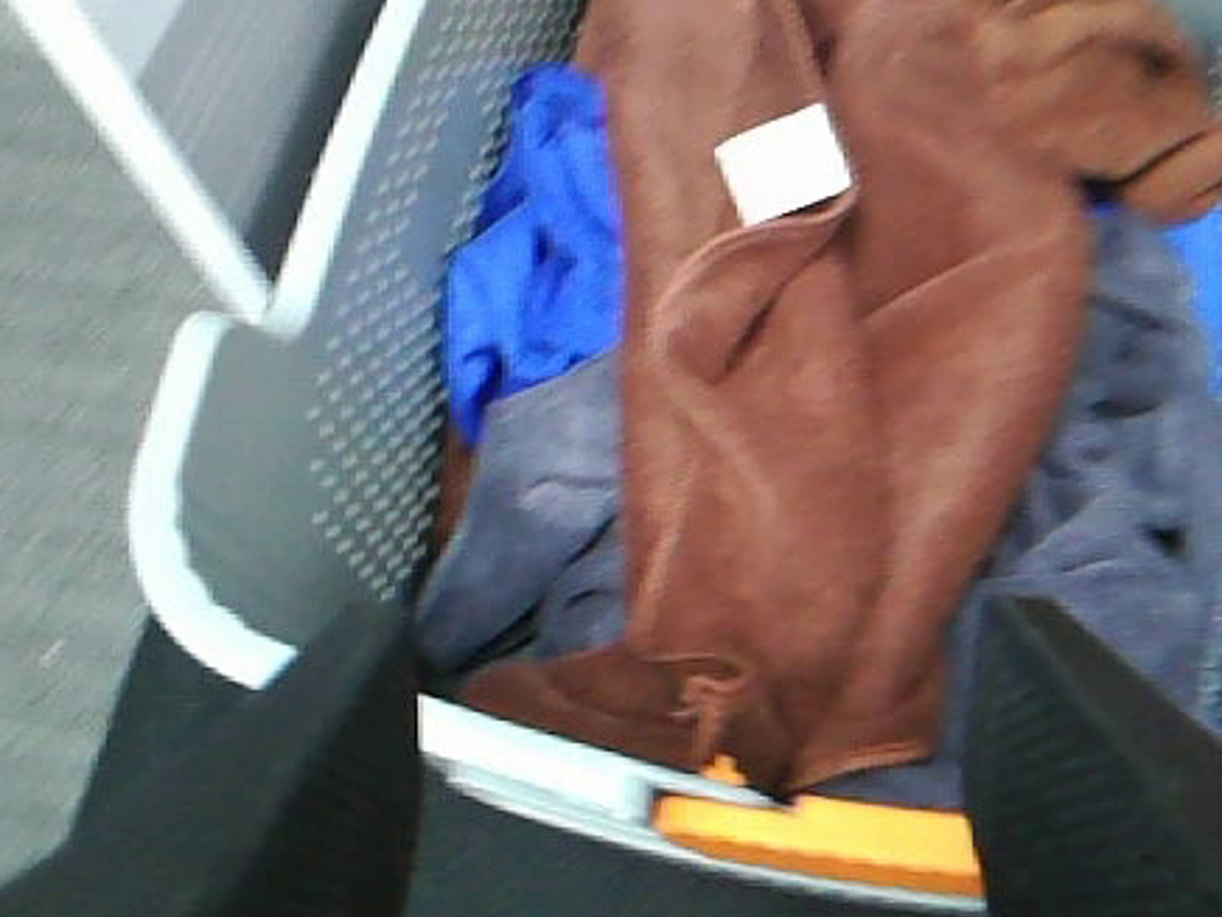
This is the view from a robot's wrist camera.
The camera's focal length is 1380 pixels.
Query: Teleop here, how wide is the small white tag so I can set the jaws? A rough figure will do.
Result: about 3 centimeters
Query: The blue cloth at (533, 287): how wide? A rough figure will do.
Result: about 5 centimeters
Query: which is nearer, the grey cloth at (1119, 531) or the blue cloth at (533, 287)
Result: the grey cloth
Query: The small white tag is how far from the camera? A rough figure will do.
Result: about 40 centimeters
